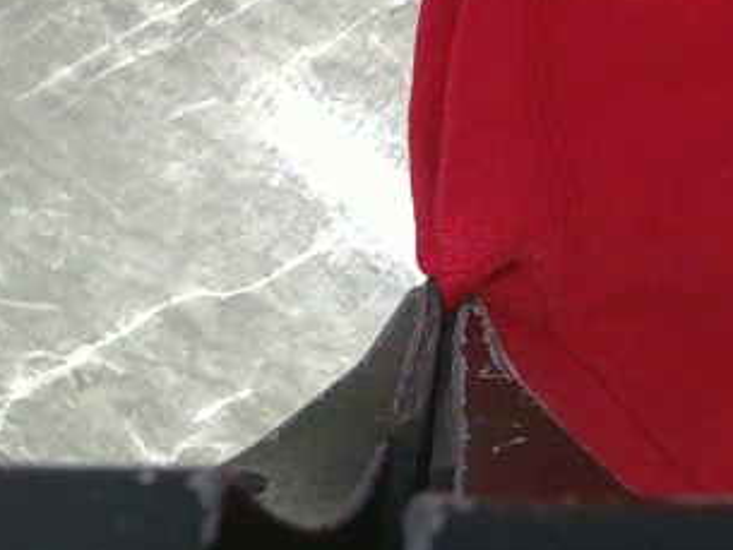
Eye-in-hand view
> Can you see whether pixel (513,18) or pixel (155,440) is farther from the camera?
Pixel (155,440)
> Say the depth of pixel (700,205). A rough figure will do.
278 mm
> camera to pixel (152,438) distance pls
A rough figure will do.
394 mm
> Nearer to camera: pixel (705,471), or pixel (152,476)?
Pixel (152,476)
> Find the depth of pixel (1,397). A rough figure will do.
410 mm
